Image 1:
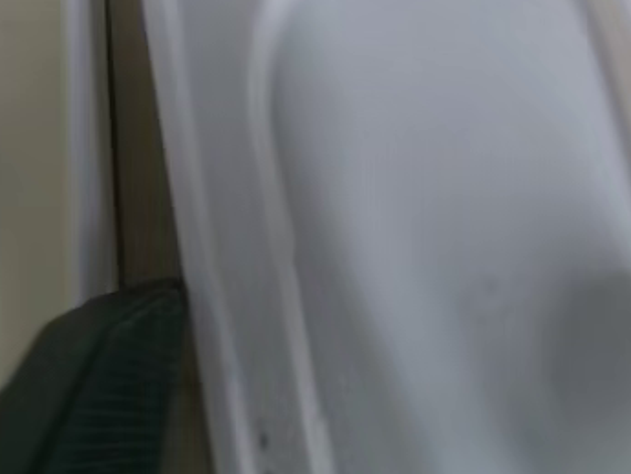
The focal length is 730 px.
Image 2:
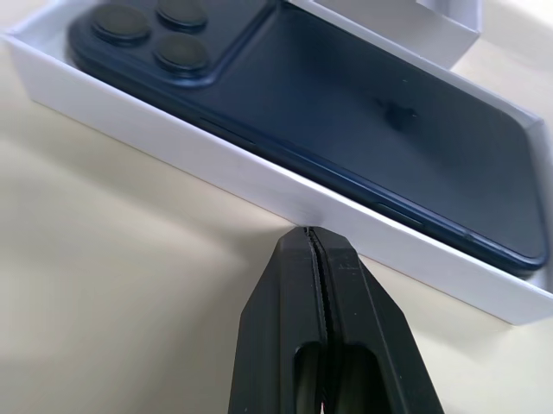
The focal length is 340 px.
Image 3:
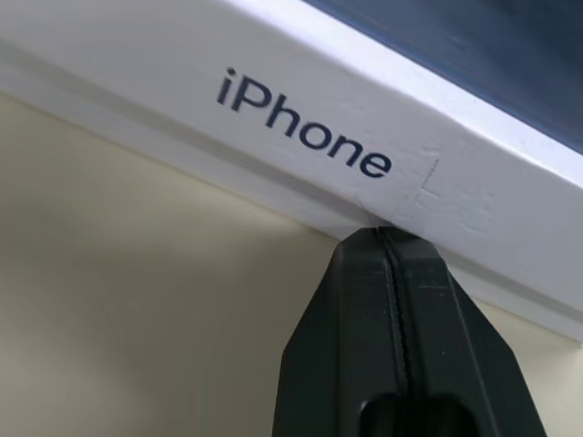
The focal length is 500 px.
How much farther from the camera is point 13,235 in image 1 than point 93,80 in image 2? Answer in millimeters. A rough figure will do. 22 millimetres
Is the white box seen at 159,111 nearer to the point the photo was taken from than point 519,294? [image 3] yes
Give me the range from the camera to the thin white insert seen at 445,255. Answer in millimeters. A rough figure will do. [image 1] 102 millimetres
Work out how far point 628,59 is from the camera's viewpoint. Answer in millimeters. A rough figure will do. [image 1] 113 millimetres
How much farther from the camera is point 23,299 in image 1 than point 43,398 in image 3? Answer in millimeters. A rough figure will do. 25 millimetres
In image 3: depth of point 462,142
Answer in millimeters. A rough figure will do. 69 millimetres
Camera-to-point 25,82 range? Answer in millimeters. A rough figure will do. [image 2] 92 millimetres
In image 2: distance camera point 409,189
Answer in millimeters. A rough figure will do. 95 millimetres
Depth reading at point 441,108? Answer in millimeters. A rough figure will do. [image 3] 67 millimetres
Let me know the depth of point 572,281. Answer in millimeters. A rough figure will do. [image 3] 87 millimetres
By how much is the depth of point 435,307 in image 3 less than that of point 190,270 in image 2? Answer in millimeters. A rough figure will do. 22 millimetres
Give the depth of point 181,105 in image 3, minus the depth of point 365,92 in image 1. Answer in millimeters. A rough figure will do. -31 millimetres
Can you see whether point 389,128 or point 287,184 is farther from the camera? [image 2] point 389,128
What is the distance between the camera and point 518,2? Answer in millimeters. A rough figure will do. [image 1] 114 millimetres
